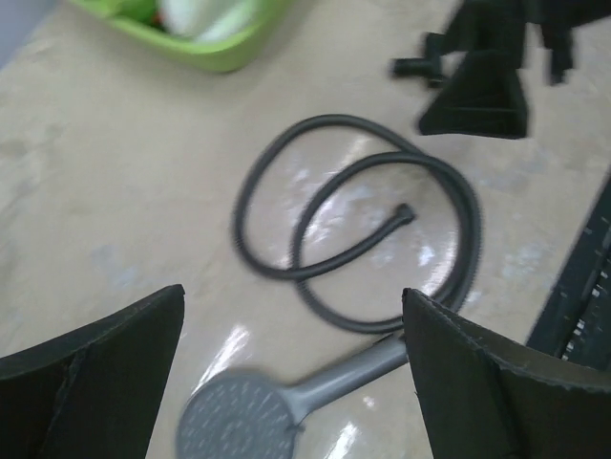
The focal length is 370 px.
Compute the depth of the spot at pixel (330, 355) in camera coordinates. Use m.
About 0.402m.
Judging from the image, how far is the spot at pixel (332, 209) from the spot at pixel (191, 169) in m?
roughly 0.172m
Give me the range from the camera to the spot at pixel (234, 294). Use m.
About 0.412m from the camera.
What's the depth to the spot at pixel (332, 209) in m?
Roughly 0.429m from the viewpoint.
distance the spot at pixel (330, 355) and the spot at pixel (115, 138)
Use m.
~0.357m
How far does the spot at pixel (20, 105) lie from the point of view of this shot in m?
It's about 0.448m away.
